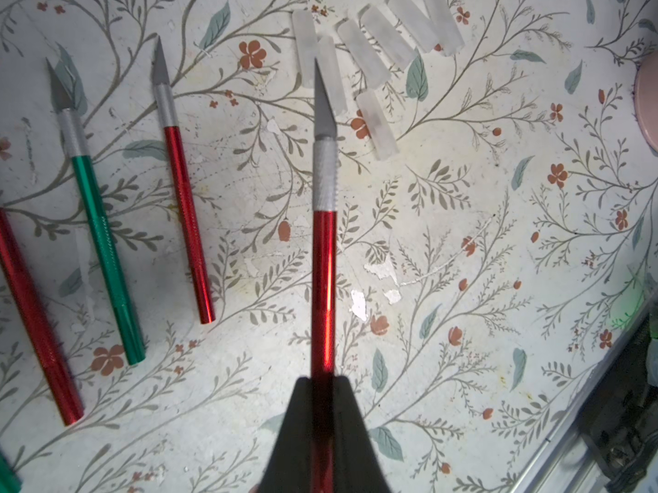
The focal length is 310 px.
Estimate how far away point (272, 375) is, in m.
0.170
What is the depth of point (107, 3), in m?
0.153
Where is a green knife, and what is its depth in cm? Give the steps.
Position in the image: (67, 114)
Opposite edges: (55, 71), (139, 362)
Apparent size = sqrt((139 - 55)**2 + (362 - 71)**2) = 303 px
True size ~ 13.4 cm
Distance = focal length * true size / apparent size = 310 * 13.4 / 303 = 13.7 cm
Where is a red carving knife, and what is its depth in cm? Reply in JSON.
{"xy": [51, 359], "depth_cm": 13.6}
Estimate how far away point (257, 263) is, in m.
0.170
